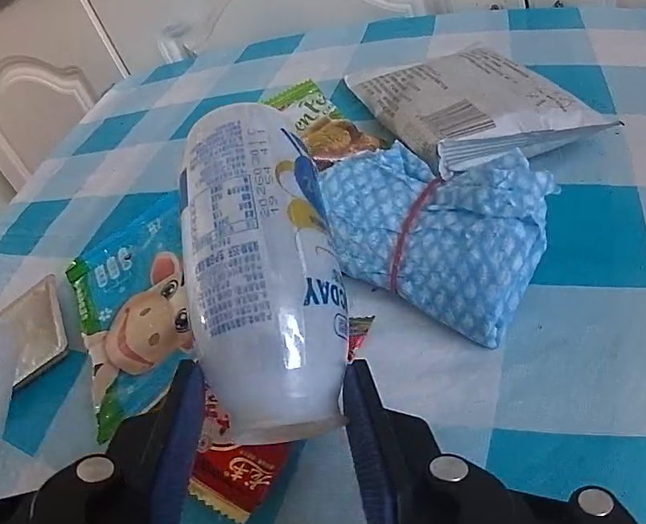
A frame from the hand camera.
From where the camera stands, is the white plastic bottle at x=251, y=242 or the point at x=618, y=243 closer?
The white plastic bottle at x=251, y=242 is the nearer one.
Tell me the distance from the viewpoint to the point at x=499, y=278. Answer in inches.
I'd say 5.7 inches.
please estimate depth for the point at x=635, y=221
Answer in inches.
Estimated at 6.7 inches.
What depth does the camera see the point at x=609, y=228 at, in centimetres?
About 17.1 centimetres from the camera.
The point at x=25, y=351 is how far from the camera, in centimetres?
Roughly 20.5 centimetres.
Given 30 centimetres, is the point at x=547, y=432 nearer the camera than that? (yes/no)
Yes.
